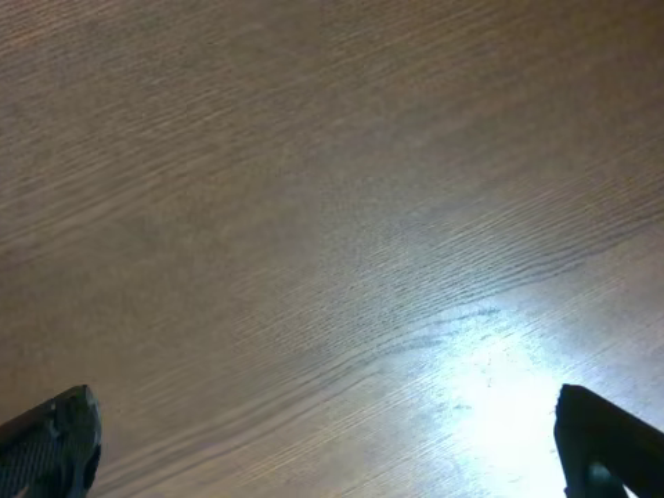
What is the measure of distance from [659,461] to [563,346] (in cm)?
31.4

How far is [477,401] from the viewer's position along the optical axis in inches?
13.39

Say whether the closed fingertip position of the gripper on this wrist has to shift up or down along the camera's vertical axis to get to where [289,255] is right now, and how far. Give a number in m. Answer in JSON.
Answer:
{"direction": "up", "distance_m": 0.031}

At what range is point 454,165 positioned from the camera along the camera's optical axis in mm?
304

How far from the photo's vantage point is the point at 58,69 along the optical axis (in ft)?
0.78

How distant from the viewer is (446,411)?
0.34 meters

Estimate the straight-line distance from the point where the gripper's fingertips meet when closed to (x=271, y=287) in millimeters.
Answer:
195

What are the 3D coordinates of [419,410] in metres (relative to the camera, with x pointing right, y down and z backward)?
(0.064, 0.117, -0.329)

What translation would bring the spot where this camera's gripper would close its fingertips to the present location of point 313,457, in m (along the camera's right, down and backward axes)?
(-0.009, 0.111, -0.219)

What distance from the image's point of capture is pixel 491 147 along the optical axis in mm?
309

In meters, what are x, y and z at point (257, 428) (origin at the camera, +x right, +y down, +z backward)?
(-0.050, 0.121, -0.300)

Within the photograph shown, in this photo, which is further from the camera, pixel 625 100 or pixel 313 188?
pixel 625 100

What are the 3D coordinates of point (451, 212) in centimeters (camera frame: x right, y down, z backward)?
(8.1, -2.5, -30.9)

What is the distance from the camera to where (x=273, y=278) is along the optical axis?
11.26 inches

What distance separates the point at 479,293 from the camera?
32.5cm

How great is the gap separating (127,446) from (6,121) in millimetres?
206

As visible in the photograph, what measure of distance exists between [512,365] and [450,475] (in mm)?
96

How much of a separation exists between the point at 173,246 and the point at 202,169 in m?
0.05

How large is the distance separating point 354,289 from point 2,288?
0.21m

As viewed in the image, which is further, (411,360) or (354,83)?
(411,360)

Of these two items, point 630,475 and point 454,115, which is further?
point 454,115

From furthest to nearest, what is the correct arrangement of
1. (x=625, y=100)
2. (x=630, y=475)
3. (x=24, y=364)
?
(x=625, y=100), (x=24, y=364), (x=630, y=475)

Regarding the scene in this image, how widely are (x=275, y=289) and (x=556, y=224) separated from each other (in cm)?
20.9

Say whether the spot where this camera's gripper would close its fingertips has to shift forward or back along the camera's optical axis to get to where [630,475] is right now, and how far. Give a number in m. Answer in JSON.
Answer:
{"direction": "back", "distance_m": 0.021}

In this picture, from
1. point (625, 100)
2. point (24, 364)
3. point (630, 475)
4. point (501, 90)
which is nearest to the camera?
point (630, 475)

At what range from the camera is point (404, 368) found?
12.60 inches

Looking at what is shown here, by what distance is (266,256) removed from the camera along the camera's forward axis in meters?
0.28
